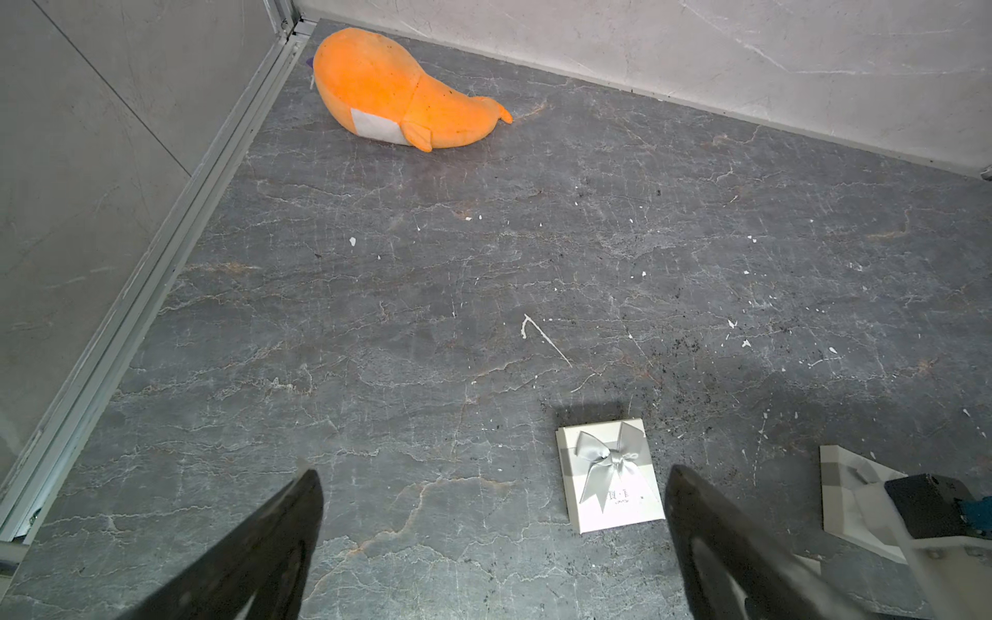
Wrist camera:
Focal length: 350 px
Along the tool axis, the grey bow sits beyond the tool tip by 5.5 in.
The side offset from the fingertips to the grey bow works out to 3.9 in right.
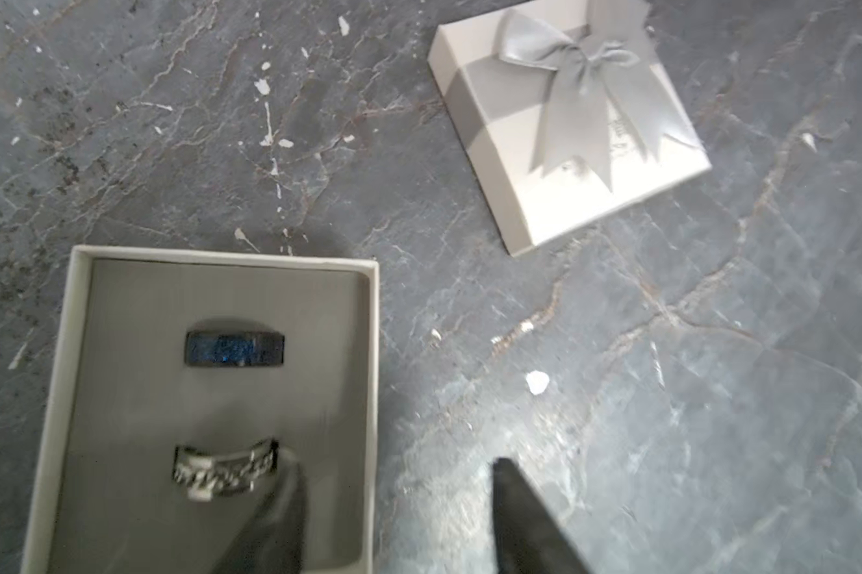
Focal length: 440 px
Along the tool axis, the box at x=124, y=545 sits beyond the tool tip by 0.3 in.
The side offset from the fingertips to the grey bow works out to 2.6 in right.
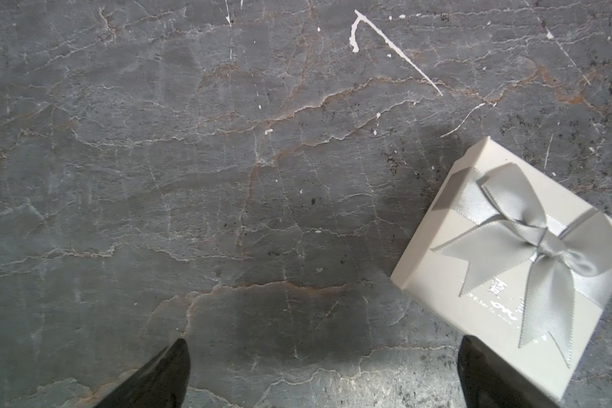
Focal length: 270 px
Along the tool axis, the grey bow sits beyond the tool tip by 1.0 in.
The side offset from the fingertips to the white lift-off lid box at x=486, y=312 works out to 2.6 in right.
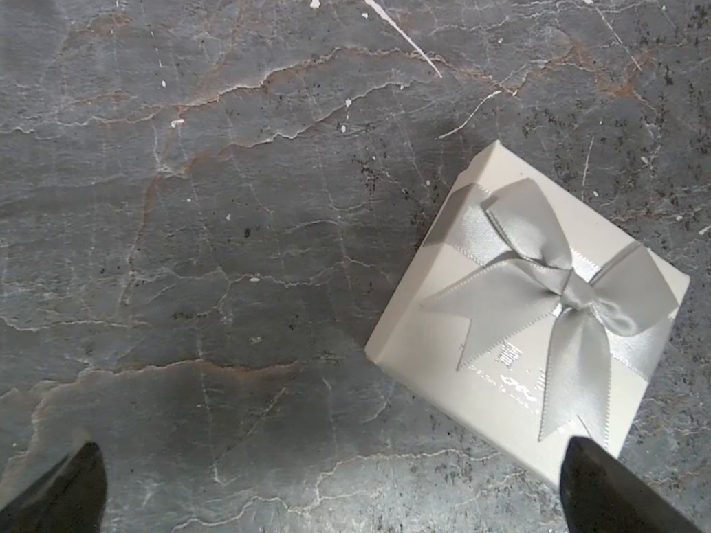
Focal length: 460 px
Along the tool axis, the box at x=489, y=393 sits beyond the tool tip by 1.3 in.
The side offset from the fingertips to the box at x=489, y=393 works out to 1.7 in right.
